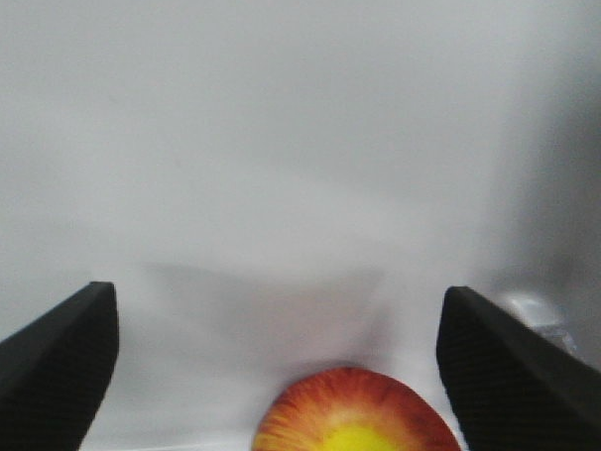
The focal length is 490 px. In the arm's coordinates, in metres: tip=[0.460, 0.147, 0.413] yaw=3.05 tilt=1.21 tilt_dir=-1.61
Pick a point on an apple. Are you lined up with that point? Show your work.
Apple: at (344, 408)
Going straight down, the gripper lands at: (306, 444)
Gap right in the image ≈ 0.014 m
Gap up in the image ≈ 0.011 m
Image right, in the arm's axes = (cos(yaw), sin(yaw)) = (cos(3.05), sin(3.05)) = (-0.996, 0.091)
Image up, in the arm's axes = (-sin(yaw), cos(yaw)) = (-0.091, -0.996)
Move = gap right × image right + gap up × image up = 0.014 × (-0.996, 0.091) + 0.011 × (-0.091, -0.996) = (-0.015, -0.010) m
Goal = tip + move = (0.460, 0.147) + (-0.015, -0.010) = (0.445, 0.137) m
Length of the move = √((-0.015)² + (-0.010)²) = 0.018 m
Lined up (within 0.02 m)? 0.018 < 0.02, so yes
